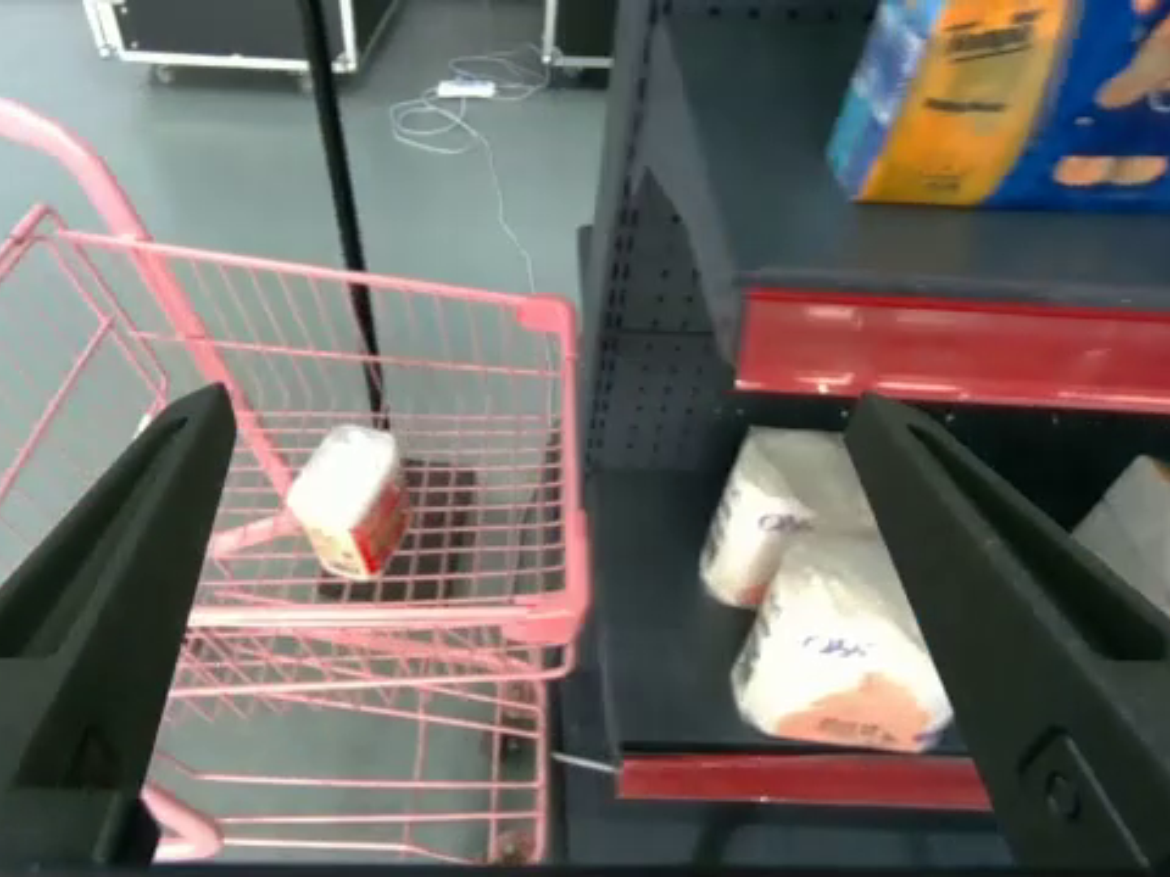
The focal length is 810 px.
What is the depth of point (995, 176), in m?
0.329
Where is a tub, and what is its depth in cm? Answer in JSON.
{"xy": [347, 498], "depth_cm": 57.5}
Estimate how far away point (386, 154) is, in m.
2.164
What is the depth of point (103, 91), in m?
2.378
